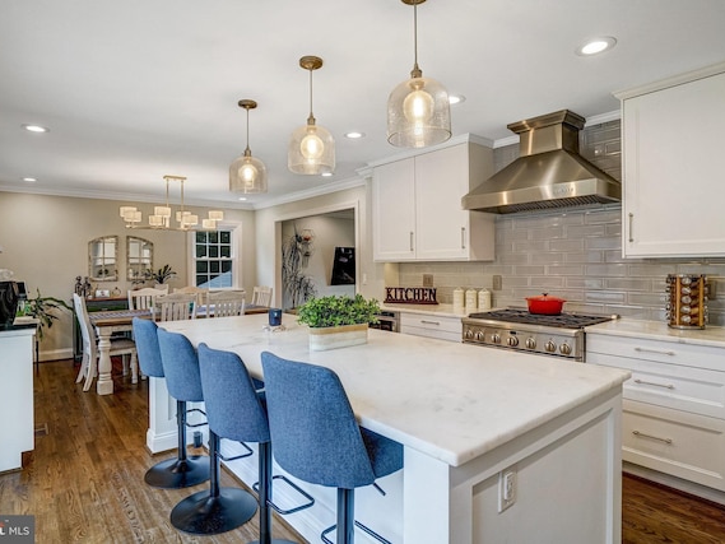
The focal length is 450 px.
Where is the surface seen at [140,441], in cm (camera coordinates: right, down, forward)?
(-158, 121, 314)

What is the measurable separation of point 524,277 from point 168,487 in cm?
301

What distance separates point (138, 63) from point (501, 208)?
2.71m

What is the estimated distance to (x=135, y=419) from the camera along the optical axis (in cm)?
361

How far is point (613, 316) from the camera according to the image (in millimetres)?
3191

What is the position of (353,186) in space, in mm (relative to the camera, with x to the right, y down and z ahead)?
(-114, -1064, 5554)

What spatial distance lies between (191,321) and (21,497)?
1295 millimetres

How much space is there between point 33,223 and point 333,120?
493 cm

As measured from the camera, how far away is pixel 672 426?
2492mm

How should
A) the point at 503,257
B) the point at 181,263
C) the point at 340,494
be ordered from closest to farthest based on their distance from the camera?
the point at 340,494 → the point at 503,257 → the point at 181,263

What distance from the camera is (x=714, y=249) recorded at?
2495mm

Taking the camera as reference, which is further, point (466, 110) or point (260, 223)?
point (260, 223)

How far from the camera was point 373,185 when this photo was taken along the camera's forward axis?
4609 millimetres

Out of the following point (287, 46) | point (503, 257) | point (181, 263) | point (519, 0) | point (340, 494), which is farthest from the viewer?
point (181, 263)

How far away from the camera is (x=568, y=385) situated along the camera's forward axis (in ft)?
4.75

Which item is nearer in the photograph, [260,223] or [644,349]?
[644,349]

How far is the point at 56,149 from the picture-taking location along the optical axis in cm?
404

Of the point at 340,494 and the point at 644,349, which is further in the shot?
the point at 644,349

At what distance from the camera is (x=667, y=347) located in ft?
8.16

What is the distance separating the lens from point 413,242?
4.20 m

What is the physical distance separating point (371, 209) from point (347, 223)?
3624 millimetres

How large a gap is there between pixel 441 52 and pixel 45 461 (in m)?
3.43

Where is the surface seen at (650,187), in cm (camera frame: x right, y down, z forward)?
(174, -51, 274)
